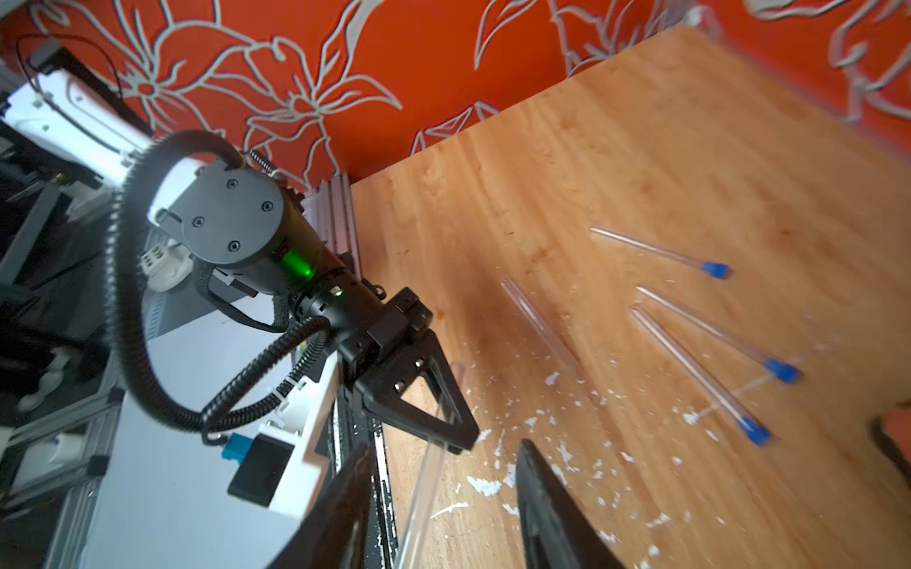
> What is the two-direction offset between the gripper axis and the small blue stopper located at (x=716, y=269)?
Go 12.8 inches right and 3.0 inches down.
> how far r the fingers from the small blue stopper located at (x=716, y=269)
Around 17.5 inches, I'd say.
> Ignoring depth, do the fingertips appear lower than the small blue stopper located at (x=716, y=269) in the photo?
Yes.
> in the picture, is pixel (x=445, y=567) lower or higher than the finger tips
Pixel (x=445, y=567) is lower in the picture.
